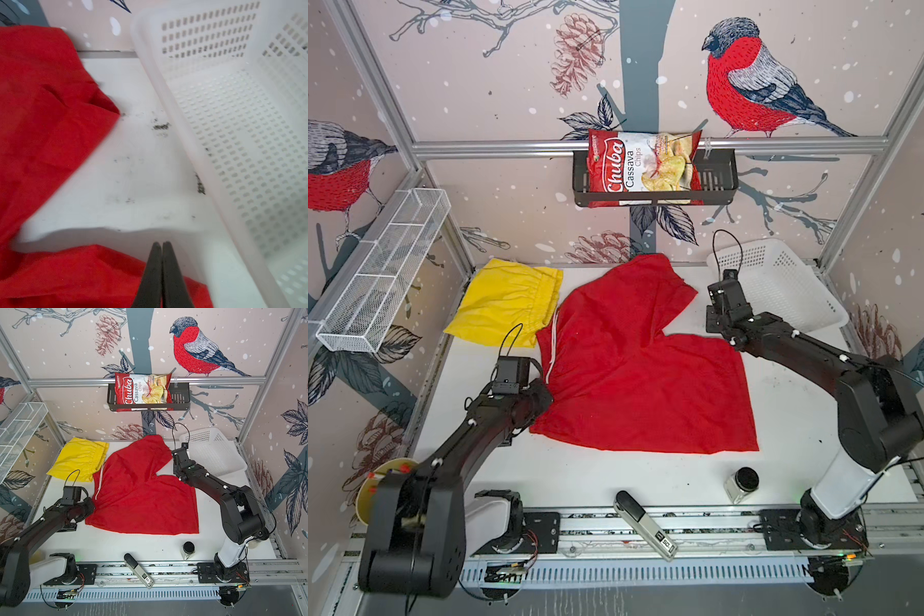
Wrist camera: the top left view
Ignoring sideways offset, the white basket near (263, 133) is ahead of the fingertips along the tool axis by 19.6 centimetres.
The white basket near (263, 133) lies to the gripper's right.
